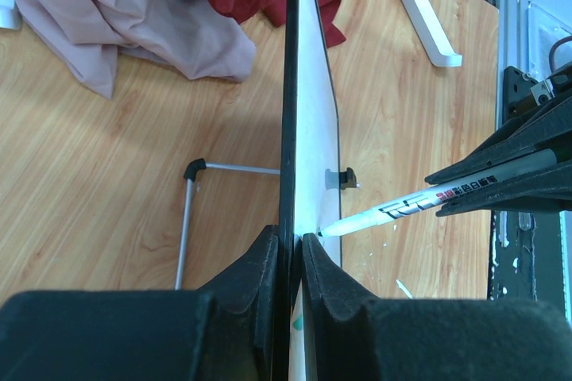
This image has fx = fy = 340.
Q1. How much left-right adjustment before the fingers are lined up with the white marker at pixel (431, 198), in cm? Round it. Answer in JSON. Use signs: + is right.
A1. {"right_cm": 7}

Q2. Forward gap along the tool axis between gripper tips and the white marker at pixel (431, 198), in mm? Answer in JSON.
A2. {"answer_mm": 28}

